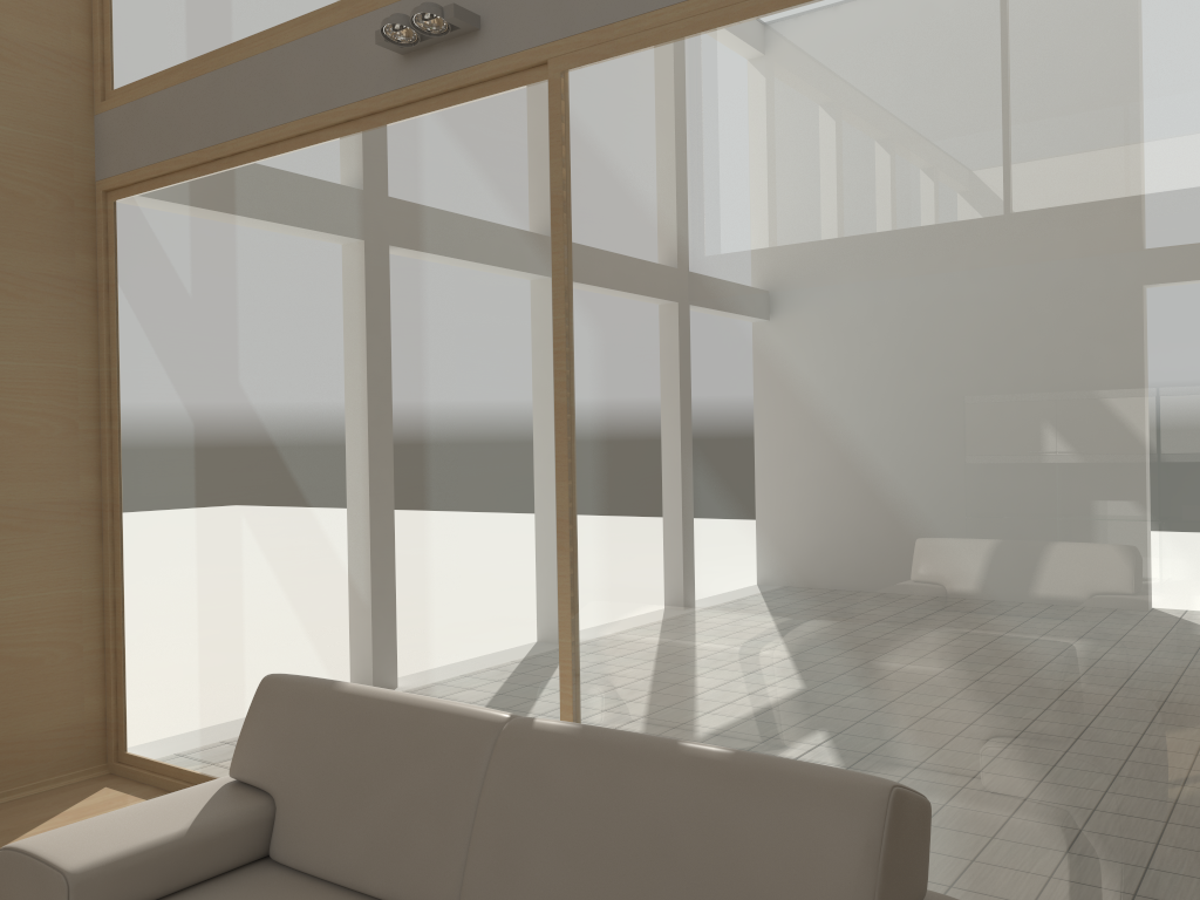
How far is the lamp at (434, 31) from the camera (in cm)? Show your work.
Opposite edges: (376, 43), (474, 12)
True span: about 33.6 cm
Apparent span = sqrt((474 - 376)^2 + (43 - 12)^2) = 103 px
Focal length: about 1040 px
Depth = focal length * true span / apparent span = 1040 * 33.6 / 103 = 339.3 cm
